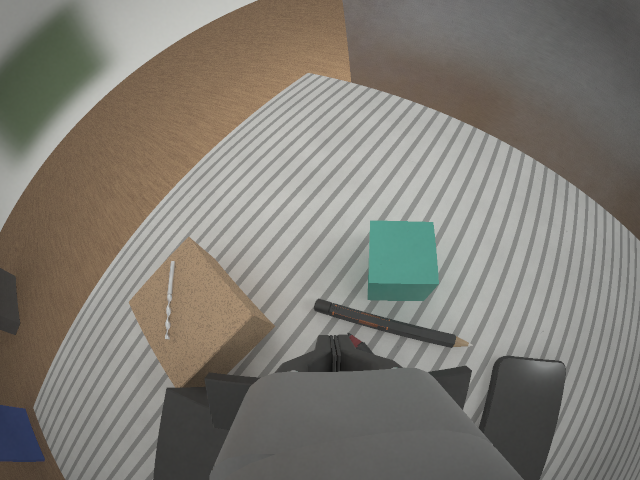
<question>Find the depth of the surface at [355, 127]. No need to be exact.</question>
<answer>about 0.28 meters</answer>
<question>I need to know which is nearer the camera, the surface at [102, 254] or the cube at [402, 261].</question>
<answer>the cube at [402, 261]</answer>
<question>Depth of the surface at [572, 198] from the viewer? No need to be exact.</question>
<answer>about 0.20 meters</answer>
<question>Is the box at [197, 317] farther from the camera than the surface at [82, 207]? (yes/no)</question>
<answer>no</answer>
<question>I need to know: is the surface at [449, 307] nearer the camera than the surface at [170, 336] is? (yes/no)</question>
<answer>no</answer>
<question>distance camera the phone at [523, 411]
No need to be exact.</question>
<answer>about 0.12 meters</answer>
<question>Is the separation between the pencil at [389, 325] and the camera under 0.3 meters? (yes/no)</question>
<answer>yes</answer>
